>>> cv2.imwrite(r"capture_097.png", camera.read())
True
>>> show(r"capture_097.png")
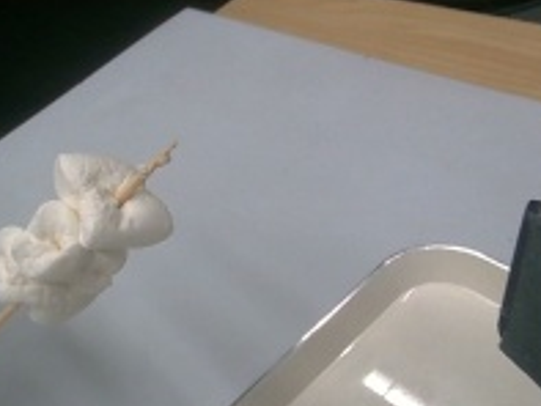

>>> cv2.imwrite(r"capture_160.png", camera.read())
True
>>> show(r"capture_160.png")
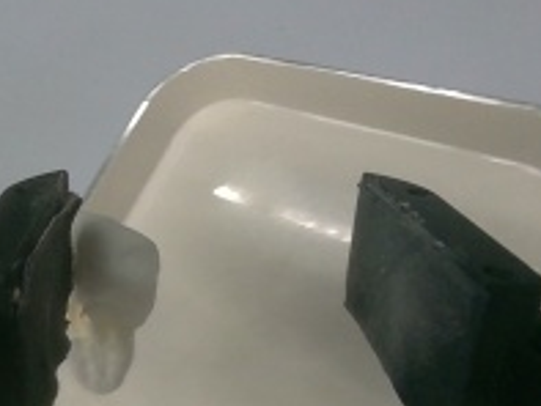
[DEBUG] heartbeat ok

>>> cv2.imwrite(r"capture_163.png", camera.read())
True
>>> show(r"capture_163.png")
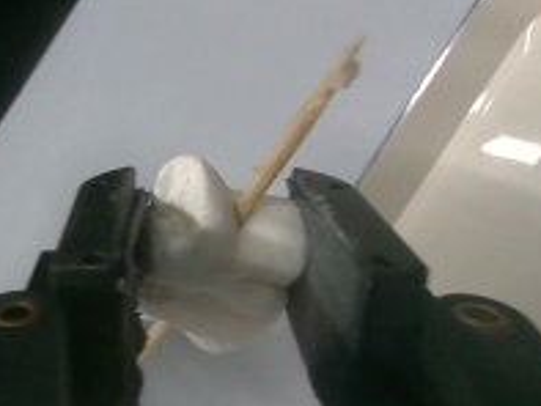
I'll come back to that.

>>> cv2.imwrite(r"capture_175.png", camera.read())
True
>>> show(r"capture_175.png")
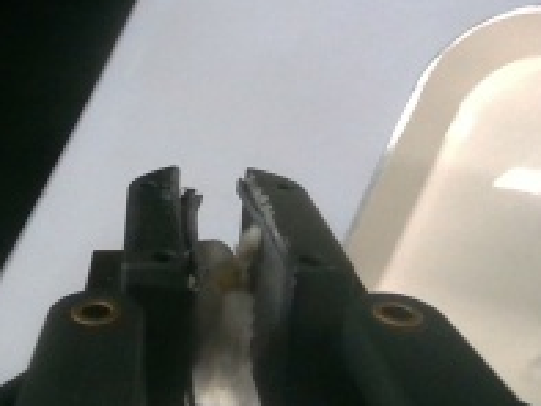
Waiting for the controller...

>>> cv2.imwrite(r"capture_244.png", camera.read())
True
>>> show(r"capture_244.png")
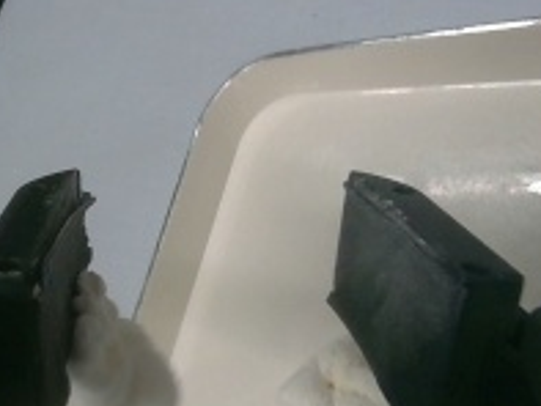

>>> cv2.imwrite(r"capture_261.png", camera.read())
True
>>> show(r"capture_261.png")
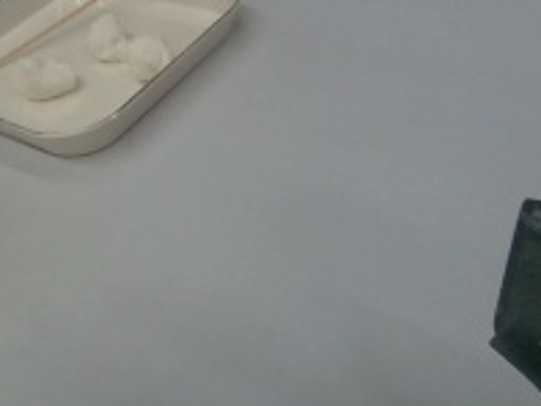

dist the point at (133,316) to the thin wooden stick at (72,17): 23.0 cm.
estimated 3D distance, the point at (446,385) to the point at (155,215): 11.8 cm.
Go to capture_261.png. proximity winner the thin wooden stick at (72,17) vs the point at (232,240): The point at (232,240).
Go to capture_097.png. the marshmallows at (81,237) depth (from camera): 13.9 cm.
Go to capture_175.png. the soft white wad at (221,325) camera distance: 9.4 cm.
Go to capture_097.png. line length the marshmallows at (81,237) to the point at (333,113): 27.2 cm.
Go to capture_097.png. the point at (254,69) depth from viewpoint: 44.5 cm.
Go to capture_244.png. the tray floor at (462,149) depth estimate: 18.3 cm.
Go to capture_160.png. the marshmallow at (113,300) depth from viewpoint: 11.1 cm.
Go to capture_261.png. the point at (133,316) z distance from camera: 20.2 cm.
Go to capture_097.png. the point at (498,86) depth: 40.4 cm.
